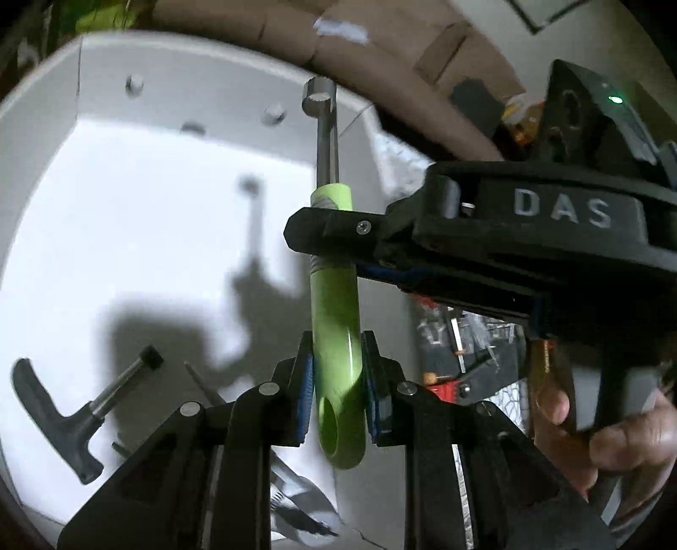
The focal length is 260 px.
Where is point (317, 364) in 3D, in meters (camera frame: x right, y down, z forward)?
(-0.008, 0.036, 0.099)

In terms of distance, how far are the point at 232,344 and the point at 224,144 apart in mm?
198

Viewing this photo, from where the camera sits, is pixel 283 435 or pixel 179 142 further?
pixel 179 142

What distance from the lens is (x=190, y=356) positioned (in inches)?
6.18

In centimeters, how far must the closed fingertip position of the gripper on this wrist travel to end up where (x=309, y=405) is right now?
4.8

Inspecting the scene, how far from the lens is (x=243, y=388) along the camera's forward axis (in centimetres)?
16.9

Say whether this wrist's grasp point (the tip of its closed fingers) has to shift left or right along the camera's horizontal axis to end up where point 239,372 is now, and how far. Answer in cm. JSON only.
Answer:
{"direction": "left", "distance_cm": 7.1}

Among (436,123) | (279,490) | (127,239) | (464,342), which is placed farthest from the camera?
(436,123)

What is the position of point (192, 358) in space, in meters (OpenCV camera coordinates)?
(-0.101, 0.061, 0.157)

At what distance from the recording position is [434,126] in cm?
87.4

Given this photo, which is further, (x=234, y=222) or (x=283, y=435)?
(x=234, y=222)

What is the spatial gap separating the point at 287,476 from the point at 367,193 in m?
0.217

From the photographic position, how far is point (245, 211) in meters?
0.222

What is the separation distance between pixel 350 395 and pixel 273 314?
0.127 metres

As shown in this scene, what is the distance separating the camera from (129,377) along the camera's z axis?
12.2 centimetres

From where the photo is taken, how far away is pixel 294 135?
24.0 cm

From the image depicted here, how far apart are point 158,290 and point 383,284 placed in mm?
162

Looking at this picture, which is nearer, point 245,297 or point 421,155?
point 245,297

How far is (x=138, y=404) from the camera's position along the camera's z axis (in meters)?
0.122

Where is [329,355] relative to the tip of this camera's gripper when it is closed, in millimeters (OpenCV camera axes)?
(-3, -3, -34)

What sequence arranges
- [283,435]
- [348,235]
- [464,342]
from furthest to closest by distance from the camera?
[464,342] → [348,235] → [283,435]

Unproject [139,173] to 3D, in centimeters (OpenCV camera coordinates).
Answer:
(-17.5, -8.8, 17.1)

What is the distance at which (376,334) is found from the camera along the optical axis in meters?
0.169

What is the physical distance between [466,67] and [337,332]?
1.603 metres

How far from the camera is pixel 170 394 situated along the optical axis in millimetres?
138

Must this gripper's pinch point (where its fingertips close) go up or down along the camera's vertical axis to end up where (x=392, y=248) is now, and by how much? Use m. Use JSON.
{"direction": "up", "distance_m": 0.042}

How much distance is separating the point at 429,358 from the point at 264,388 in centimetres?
25.8
